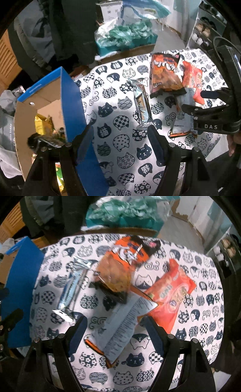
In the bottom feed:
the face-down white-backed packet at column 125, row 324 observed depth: 14.0 cm
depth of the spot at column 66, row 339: 6.6 cm
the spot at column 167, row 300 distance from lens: 16.8 cm
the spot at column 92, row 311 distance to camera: 19.3 cm
